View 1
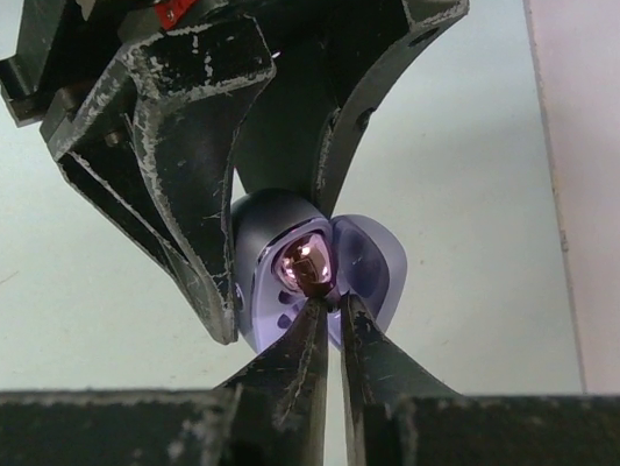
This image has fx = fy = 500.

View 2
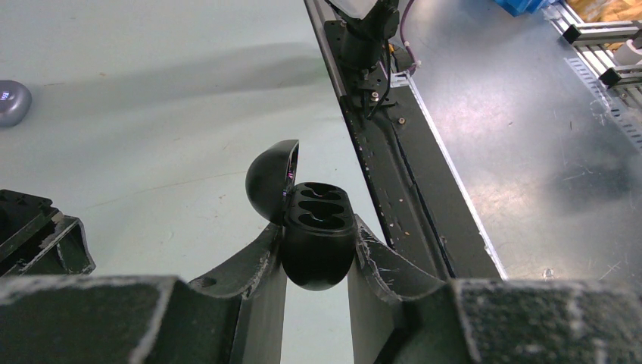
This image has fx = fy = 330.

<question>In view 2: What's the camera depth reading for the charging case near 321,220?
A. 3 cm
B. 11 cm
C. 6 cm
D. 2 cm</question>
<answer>B</answer>
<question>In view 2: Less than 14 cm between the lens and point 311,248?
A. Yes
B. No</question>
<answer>A</answer>
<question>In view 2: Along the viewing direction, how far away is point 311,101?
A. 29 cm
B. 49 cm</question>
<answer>B</answer>
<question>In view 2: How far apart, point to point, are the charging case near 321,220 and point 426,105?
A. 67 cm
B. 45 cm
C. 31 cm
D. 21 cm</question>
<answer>B</answer>
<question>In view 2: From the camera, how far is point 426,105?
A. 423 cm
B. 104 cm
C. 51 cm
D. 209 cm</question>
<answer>C</answer>
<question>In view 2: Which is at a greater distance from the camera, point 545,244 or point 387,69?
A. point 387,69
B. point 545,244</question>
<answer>A</answer>
